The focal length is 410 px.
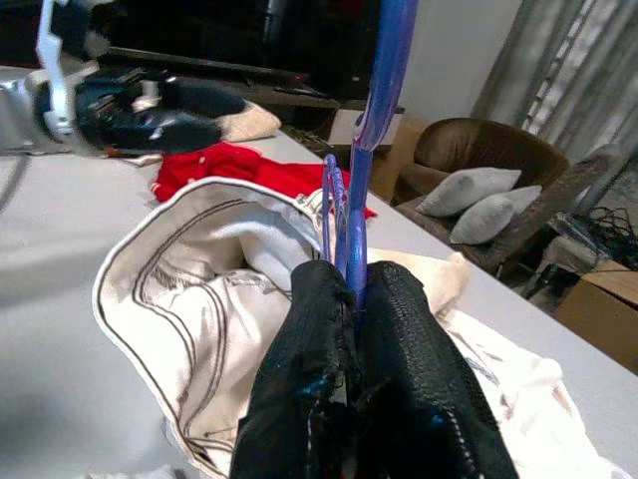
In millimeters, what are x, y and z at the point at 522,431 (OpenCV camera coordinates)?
(162, 154, 316)

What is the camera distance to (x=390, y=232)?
72.8 cm

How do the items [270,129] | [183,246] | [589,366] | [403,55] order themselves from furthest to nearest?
[270,129] > [589,366] > [183,246] > [403,55]

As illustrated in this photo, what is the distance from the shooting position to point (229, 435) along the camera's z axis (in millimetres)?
273

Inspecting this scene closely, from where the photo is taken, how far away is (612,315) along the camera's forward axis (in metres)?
1.021

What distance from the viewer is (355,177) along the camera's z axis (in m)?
0.088

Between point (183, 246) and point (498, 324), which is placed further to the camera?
point (498, 324)

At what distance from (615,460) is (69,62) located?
1.968 ft

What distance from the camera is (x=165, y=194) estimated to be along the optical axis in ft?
2.053

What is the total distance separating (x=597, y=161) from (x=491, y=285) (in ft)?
2.255

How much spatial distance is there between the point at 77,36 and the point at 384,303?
0.313m

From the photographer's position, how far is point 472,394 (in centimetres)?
6.0

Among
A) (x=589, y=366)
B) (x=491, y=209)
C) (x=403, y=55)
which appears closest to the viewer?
(x=403, y=55)

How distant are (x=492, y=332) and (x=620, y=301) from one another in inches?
28.20

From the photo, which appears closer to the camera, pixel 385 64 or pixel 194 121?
pixel 385 64

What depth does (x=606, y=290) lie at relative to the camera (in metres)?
1.031

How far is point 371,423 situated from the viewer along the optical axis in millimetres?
62

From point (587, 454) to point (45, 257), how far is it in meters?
0.595

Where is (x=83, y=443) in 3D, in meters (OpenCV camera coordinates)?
(-0.173, 0.156, 0.304)

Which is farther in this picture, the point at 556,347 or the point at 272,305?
the point at 556,347

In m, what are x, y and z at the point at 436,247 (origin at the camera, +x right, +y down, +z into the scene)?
(0.211, 0.024, 0.715)

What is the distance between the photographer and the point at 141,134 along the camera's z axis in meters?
0.296

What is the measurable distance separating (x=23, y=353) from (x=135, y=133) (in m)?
0.222
